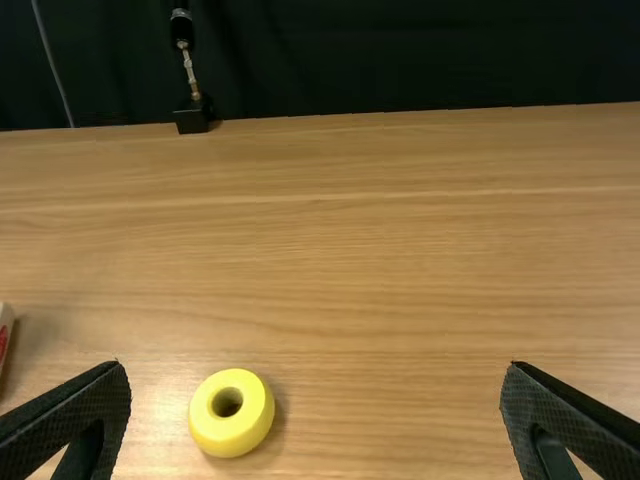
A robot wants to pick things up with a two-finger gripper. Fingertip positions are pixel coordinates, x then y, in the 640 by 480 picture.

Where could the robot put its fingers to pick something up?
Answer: [[176, 451], [288, 390]]

